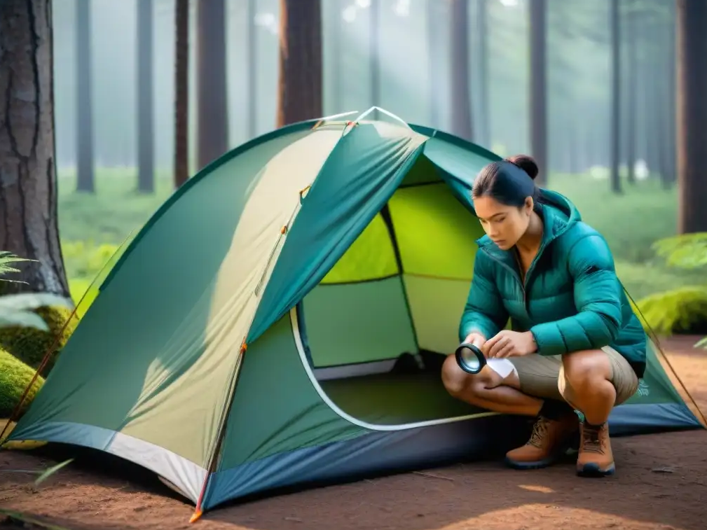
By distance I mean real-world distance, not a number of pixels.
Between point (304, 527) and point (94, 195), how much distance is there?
18904 millimetres

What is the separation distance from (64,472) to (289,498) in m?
1.07

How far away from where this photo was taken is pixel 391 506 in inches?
130

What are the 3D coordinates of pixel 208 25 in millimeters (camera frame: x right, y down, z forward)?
(-2332, -3852, 14054)

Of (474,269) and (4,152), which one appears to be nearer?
(474,269)

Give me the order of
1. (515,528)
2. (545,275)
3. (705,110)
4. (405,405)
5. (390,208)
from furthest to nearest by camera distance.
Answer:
(705,110), (390,208), (405,405), (545,275), (515,528)

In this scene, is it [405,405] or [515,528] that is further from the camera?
[405,405]

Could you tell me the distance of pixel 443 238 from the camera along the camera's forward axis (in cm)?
543

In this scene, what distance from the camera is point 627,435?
4422 millimetres

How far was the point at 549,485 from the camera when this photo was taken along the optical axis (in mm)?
3543

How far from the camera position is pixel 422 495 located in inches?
135

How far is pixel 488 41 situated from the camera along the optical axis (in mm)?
32932

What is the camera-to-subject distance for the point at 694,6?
443 inches

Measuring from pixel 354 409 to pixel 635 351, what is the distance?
5.00 feet

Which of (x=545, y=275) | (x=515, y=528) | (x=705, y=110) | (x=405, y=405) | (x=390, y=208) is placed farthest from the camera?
(x=705, y=110)

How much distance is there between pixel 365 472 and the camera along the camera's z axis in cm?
366

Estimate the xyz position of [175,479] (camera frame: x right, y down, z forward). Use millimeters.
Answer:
(-688, 829, 3380)

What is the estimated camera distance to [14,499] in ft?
11.1

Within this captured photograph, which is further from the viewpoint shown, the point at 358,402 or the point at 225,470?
the point at 358,402

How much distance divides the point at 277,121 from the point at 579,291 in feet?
17.8

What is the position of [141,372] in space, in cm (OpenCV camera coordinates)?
(-93, 47, 384)

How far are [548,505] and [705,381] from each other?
3.16 meters

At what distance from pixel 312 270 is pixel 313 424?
640 mm
